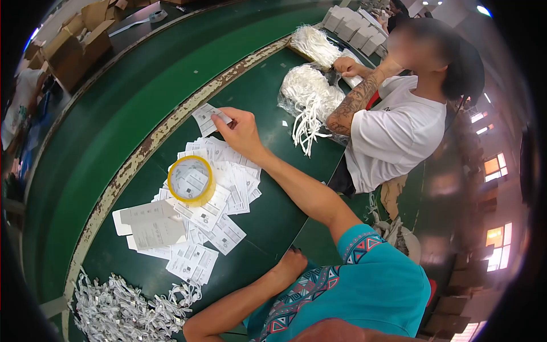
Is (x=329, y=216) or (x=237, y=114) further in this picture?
(x=329, y=216)

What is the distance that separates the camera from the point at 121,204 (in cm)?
29.4

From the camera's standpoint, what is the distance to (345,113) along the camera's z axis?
1.403ft

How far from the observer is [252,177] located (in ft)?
1.310

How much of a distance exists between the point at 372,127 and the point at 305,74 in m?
0.275

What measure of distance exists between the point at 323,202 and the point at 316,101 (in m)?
0.285

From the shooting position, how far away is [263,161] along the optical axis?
374 millimetres

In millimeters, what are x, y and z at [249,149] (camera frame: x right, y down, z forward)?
(-37, -33, 363)

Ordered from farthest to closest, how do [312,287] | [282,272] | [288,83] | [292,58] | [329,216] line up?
[292,58], [288,83], [329,216], [282,272], [312,287]

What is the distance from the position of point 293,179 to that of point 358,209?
1166 mm

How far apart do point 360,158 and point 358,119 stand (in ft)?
0.817

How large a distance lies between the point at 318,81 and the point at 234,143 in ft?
1.279

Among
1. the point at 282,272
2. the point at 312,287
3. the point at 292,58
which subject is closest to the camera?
the point at 312,287

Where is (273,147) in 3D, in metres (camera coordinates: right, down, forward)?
(0.017, -0.049, 0.459)

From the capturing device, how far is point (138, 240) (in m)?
0.282

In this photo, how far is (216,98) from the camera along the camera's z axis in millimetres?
437

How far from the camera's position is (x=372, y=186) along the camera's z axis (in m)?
0.624

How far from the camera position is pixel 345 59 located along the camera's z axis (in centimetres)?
49.2

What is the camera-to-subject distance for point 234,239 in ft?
1.197

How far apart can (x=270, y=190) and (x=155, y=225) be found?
279 millimetres

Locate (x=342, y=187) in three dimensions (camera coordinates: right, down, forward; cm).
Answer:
(31.2, 9.1, 67.6)

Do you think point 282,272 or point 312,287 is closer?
point 312,287

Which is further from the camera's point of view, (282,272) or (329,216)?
(329,216)
